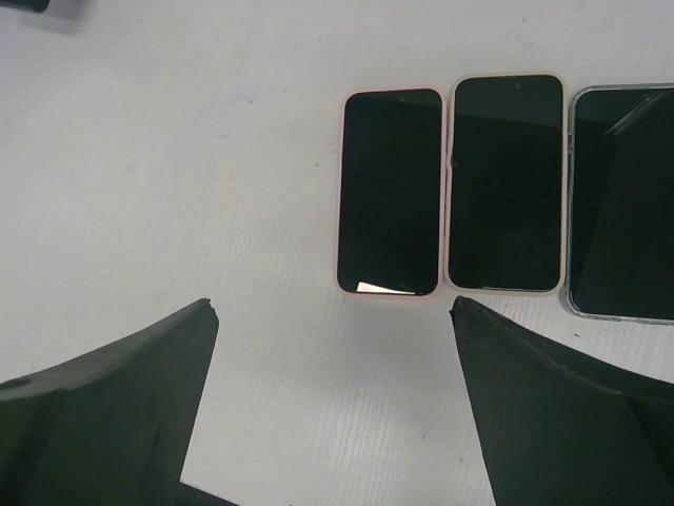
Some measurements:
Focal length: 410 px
From the viewpoint of this photo, the spot at pixel column 67, row 100 is 36cm away.
Taking depth into account, the spot at pixel column 348, row 271 and the spot at pixel column 358, row 23 are 19cm apart.
Relative to the camera, the spot at pixel column 457, row 211 sits at a depth of 28cm.
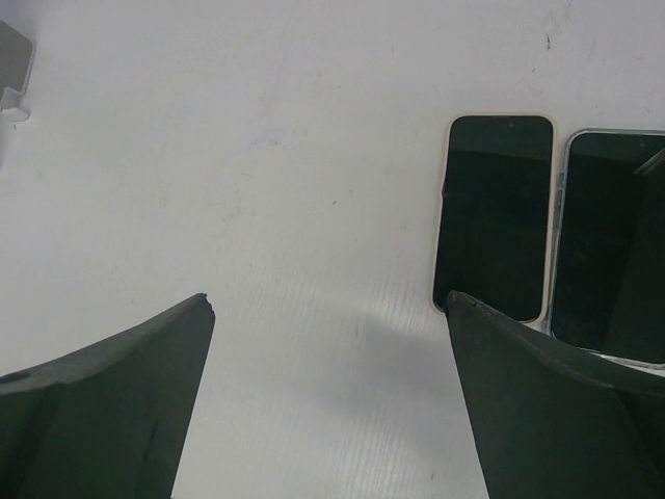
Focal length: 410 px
From the viewpoint of this photo, the spot at pixel column 559, row 276 is 26cm away.
Taking depth into account, the spot at pixel column 282, row 368 and the spot at pixel column 644, row 67 are 34cm apart.
Relative to the camera, the spot at pixel column 282, row 368 sits at a depth of 31cm.
